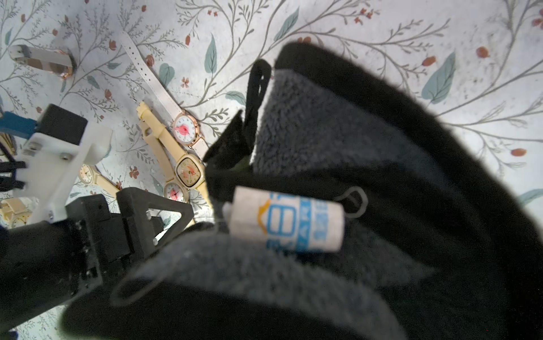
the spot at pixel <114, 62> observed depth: 22.4 cm
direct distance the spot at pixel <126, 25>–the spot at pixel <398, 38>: 27.0 cm
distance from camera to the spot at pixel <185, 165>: 22.1 cm
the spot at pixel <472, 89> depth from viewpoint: 13.7 cm
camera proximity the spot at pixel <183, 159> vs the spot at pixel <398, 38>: the spot at pixel <398, 38>
